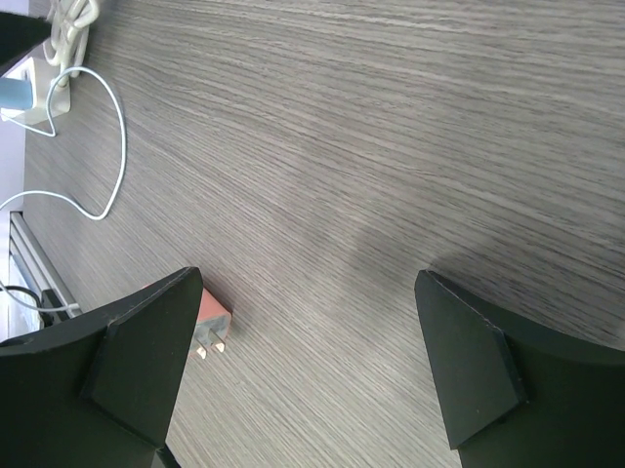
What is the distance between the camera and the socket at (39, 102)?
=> 381 mm.
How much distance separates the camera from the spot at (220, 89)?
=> 230 mm.
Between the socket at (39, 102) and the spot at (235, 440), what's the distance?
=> 375 mm.
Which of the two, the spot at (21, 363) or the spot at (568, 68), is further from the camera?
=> The spot at (568, 68).
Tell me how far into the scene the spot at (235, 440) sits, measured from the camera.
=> 247 mm.
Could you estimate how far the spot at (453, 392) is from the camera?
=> 109 mm.
